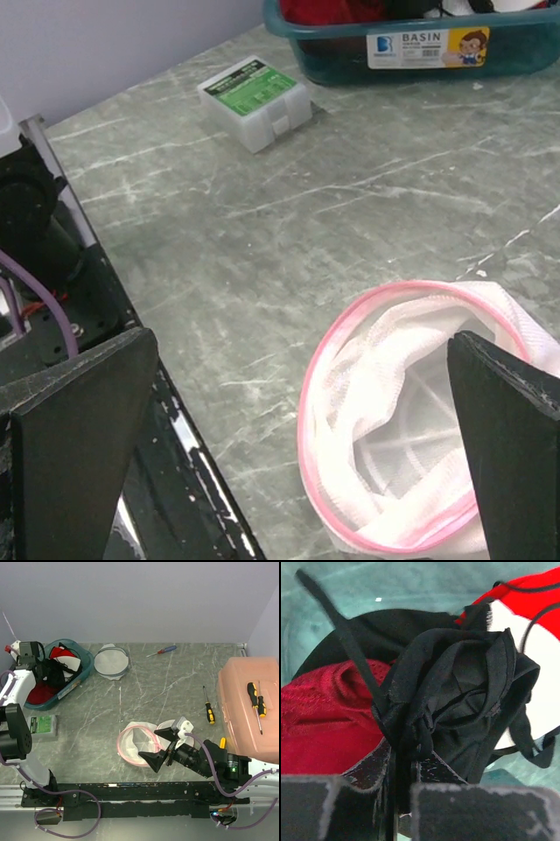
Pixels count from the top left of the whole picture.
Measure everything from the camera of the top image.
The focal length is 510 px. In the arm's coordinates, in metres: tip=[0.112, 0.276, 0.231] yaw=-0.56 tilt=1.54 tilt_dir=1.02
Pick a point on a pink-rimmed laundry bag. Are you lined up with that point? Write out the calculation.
Pink-rimmed laundry bag: at (424, 397)
Going straight down, the gripper lands at: (367, 497)
Offset right in the image ≈ 0.040 m
Offset up in the image ≈ 0.078 m
Image right, in the arm's axes = (cos(yaw), sin(yaw)) = (cos(-0.56), sin(-0.56)) = (0.847, -0.531)
Image up, in the arm's axes = (-sin(yaw), cos(yaw)) = (0.531, 0.847)
Move = offset right · image right + offset up · image up = 0.040 · (0.847, -0.531) + 0.078 · (0.531, 0.847) = (0.075, 0.045) m
Target = tip + move = (0.112, 0.276) + (0.075, 0.045) = (0.187, 0.321) m
Distance to move = √(0.075² + 0.045²) = 0.087 m
Lined up (within 0.02 m)? 0.087 ≥ 0.02, so no
